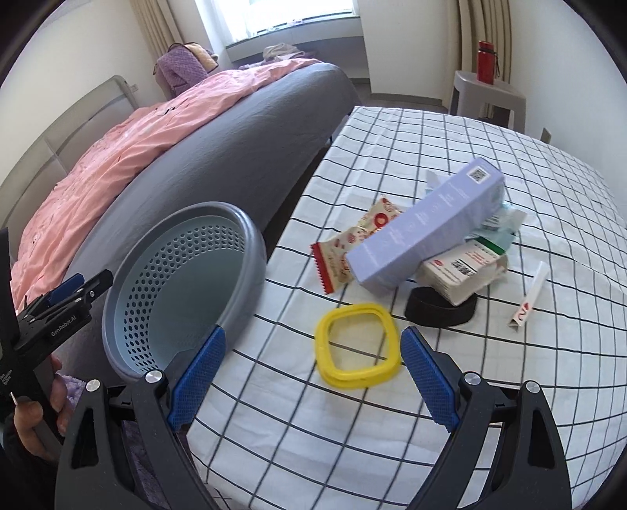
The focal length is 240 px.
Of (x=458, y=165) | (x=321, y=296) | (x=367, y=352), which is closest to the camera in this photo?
(x=367, y=352)

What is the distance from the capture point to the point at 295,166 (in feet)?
2.343

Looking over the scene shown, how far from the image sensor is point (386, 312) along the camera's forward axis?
0.598 feet

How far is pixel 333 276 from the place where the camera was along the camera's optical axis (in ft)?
0.698

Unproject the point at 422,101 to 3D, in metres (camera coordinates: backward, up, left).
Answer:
(-1.410, 1.248, -0.838)

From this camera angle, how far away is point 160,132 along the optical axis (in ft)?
1.489

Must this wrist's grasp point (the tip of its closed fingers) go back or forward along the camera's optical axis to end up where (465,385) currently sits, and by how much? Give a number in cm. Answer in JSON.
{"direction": "back", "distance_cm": 6.6}

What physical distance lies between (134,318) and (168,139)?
439 millimetres

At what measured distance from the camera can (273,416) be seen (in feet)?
0.538

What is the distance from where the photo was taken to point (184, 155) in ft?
1.432

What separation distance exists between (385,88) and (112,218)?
77.22 inches

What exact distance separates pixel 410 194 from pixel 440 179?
0.285 ft

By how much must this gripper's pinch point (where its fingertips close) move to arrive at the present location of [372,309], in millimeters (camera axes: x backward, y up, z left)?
(-60, -1, -46)

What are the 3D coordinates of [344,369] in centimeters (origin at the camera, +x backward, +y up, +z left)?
(-17.9, -8.6, -2.4)

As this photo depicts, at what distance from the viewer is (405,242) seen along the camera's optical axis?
16.8 centimetres

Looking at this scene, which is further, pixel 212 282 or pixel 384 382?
pixel 212 282

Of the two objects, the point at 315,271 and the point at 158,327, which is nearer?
the point at 315,271

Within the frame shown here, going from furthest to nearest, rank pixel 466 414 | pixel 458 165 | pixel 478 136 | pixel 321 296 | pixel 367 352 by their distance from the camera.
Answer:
1. pixel 478 136
2. pixel 458 165
3. pixel 321 296
4. pixel 367 352
5. pixel 466 414

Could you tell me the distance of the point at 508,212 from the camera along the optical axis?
0.157m

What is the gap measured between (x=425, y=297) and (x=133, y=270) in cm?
40.1

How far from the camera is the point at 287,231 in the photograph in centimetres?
26.5

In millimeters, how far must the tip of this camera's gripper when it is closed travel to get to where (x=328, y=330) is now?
76

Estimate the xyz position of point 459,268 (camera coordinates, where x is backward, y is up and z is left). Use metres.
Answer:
(-0.164, -0.004, -0.114)

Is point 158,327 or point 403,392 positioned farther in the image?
point 158,327

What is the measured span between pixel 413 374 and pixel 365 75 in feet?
8.178

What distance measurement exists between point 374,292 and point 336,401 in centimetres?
9.5

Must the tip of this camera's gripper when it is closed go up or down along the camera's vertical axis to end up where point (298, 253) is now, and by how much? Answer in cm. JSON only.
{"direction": "up", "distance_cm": 4.6}
